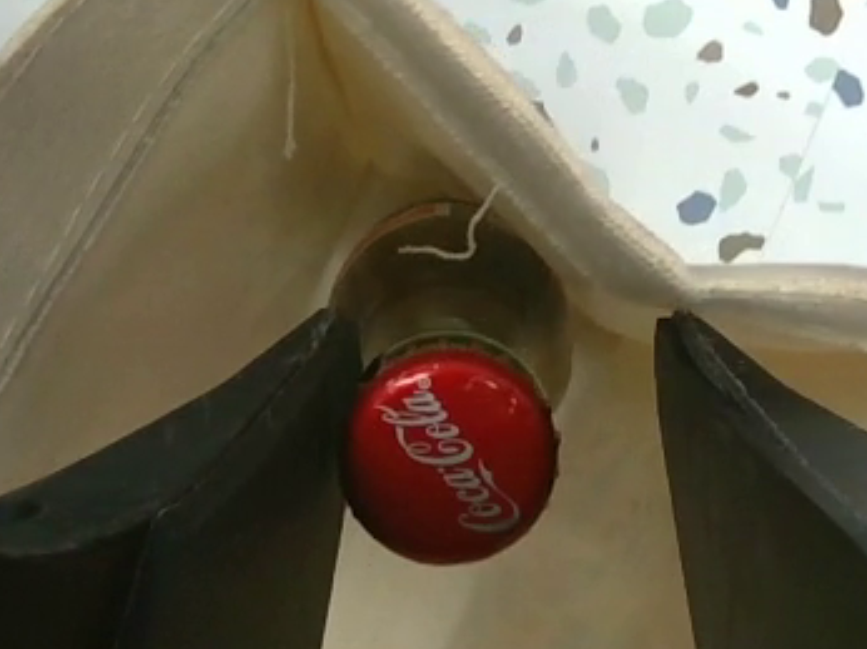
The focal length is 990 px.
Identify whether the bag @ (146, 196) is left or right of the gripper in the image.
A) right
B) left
B
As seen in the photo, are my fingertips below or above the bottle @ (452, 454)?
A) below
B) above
B
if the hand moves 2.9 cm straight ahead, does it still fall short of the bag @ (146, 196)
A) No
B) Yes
A
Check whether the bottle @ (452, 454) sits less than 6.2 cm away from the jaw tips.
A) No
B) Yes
B
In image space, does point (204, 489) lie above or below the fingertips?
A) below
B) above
A
